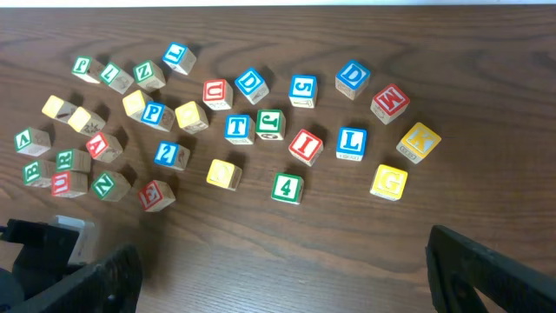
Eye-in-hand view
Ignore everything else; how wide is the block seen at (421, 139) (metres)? 0.039 m
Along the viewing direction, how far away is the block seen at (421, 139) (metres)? 0.301 m
